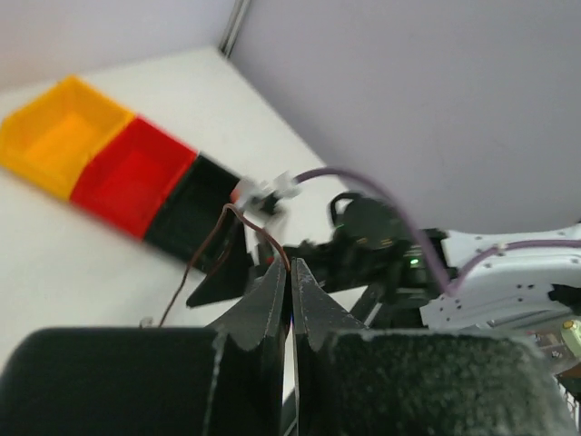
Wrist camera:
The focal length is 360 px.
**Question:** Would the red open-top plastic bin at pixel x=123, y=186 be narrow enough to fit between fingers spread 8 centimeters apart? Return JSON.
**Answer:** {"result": false}

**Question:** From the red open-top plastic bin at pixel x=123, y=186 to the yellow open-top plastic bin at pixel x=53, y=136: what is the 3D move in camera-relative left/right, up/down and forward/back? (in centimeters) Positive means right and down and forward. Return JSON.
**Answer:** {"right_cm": -11.3, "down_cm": -8.3, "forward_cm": -1.8}

